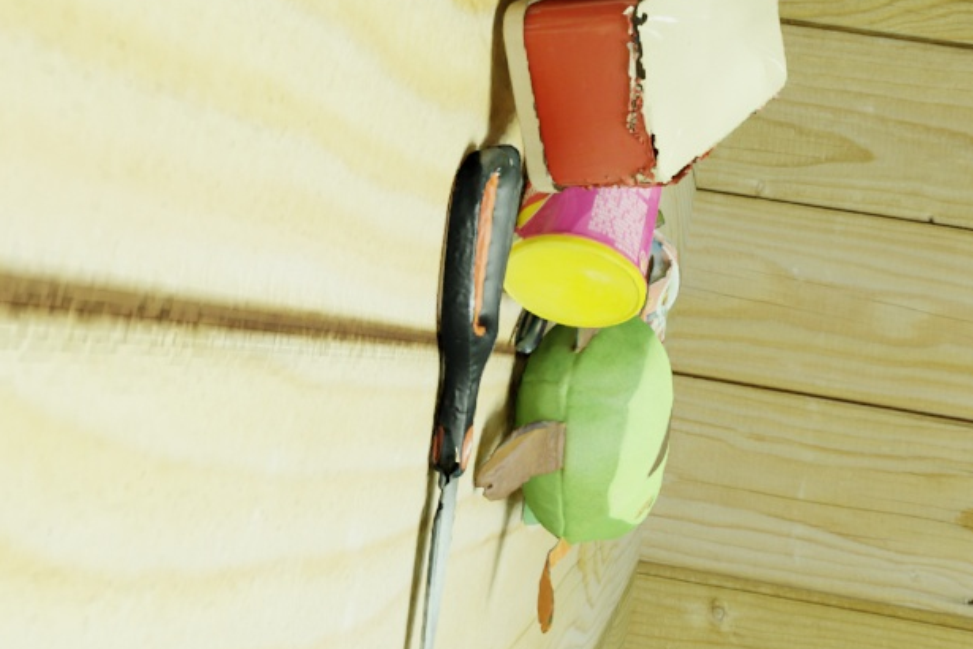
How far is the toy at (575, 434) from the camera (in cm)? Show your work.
Endpoints: (661, 242), (542, 629)
Actual size ≈ 23.2 cm
Size in pixels = √((661 - 542)² + (629 - 242)²) = 405 px
Focal length ≈ 1450 px
Distance = focal length × actual size / size in pixels = 1450 × 23.2 / 405 = 83.1 cm
